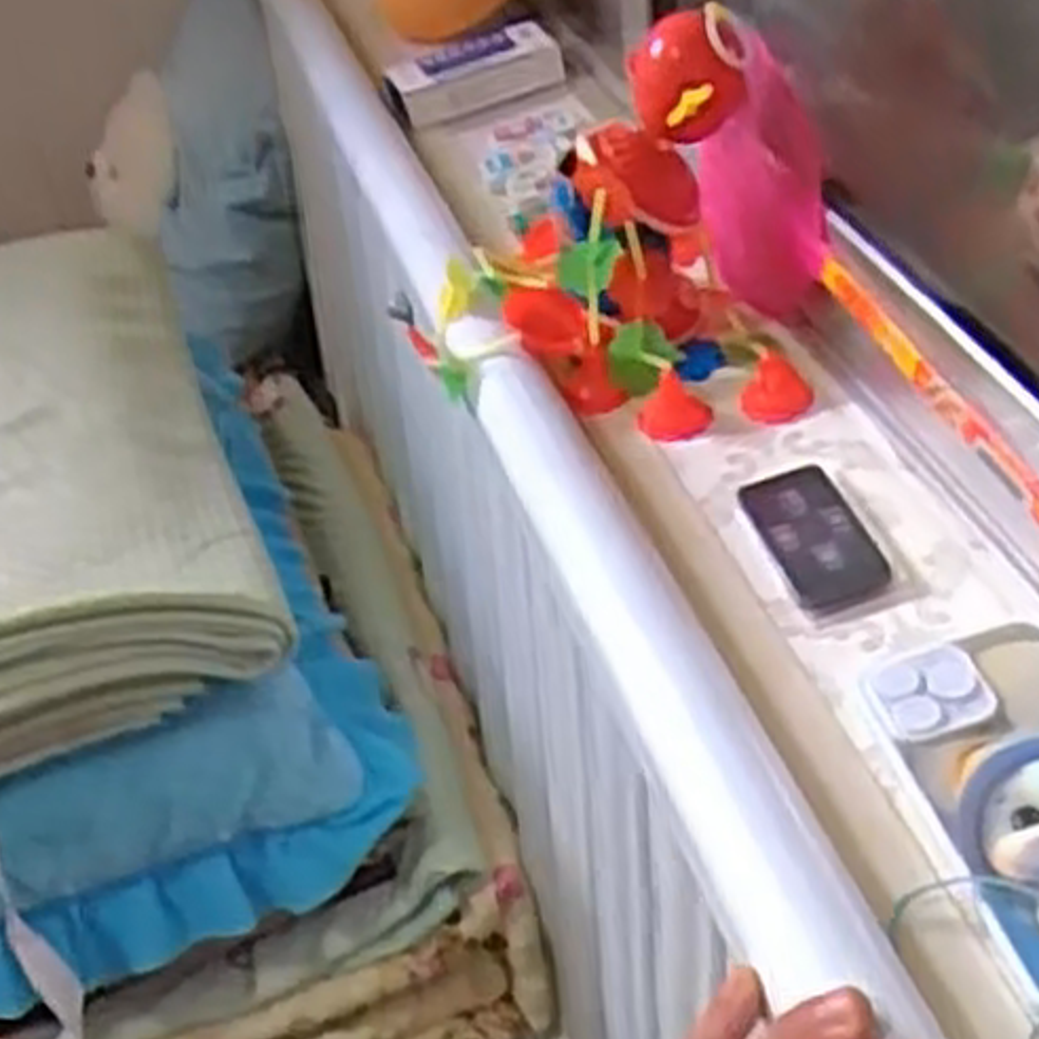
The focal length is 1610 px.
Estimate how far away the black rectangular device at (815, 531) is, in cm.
66.5
